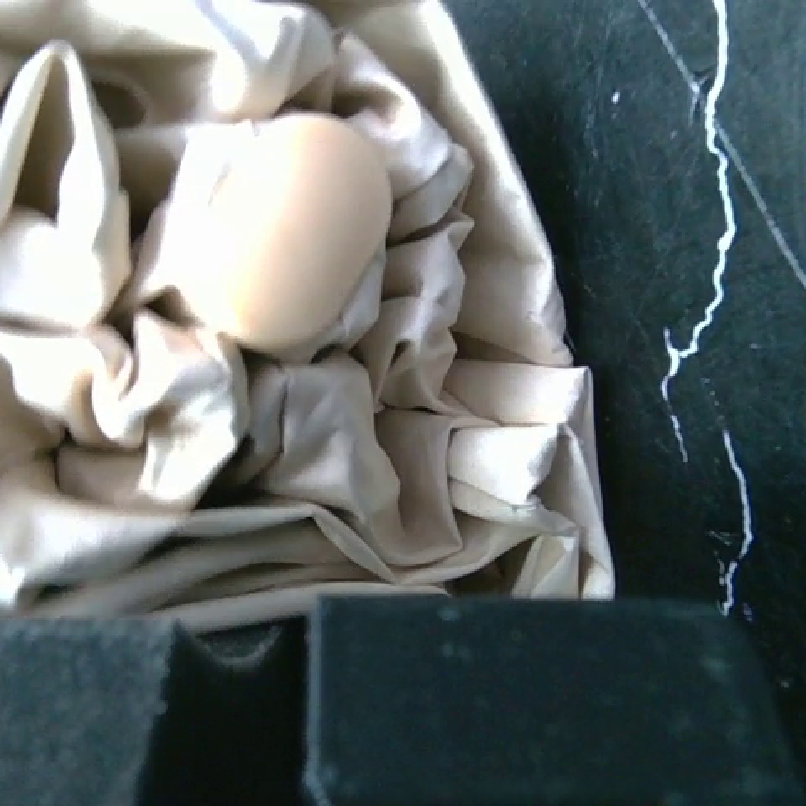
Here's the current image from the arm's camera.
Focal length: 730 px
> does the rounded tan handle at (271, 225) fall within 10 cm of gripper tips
yep
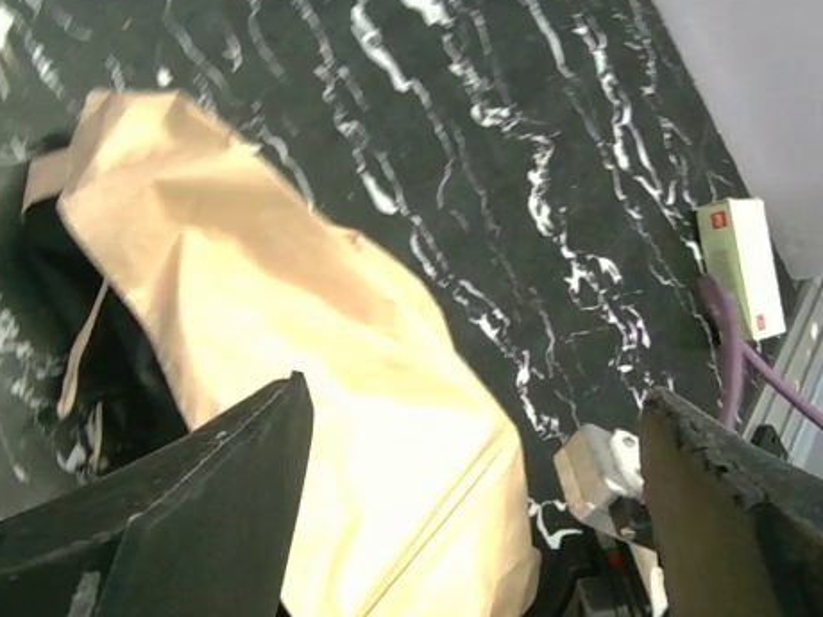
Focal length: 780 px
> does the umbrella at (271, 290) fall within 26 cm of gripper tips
yep
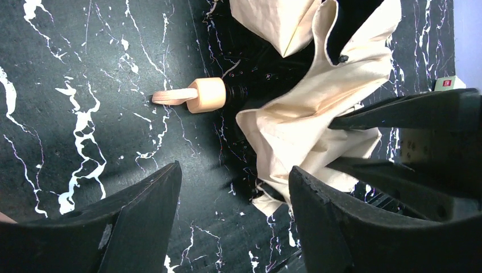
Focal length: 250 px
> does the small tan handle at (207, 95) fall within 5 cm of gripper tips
nope
